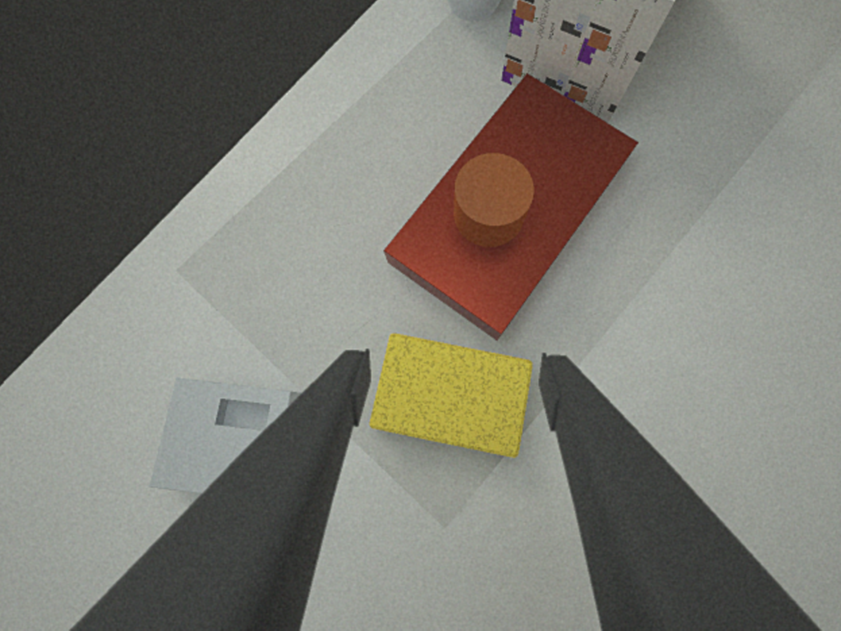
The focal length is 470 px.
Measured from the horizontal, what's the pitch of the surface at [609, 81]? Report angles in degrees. 90 deg.
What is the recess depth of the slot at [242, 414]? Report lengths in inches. 0.4 inches.
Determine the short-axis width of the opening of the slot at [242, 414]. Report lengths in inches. 0.6 inches.
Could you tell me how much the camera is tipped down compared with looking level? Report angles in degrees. 77 deg.
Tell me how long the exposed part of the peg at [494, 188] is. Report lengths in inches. 1.4 inches.
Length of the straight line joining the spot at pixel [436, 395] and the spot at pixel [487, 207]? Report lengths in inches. 4.7 inches.
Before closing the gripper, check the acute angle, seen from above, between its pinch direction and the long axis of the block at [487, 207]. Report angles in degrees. 55 deg.
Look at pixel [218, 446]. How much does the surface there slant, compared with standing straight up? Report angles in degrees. 90 deg.
